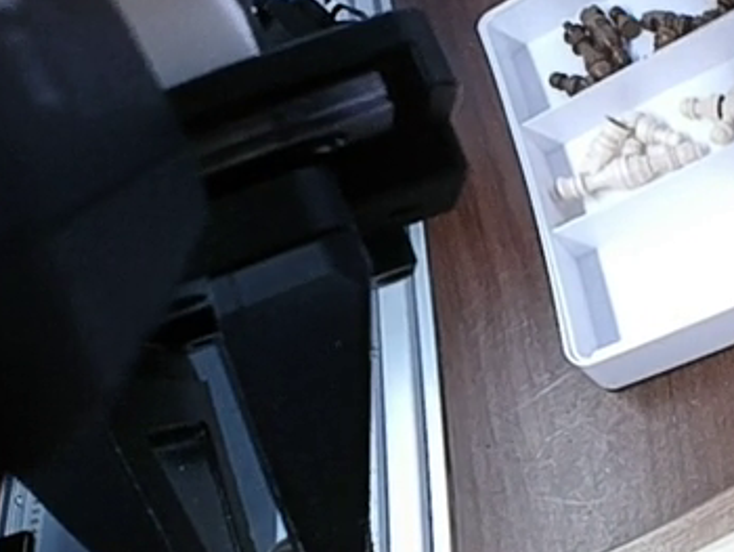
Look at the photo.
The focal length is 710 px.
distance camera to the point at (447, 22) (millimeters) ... 563
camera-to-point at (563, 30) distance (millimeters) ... 464
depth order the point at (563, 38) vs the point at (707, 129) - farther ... point at (563, 38)
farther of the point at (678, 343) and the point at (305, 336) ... point at (678, 343)
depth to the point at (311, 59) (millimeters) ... 93
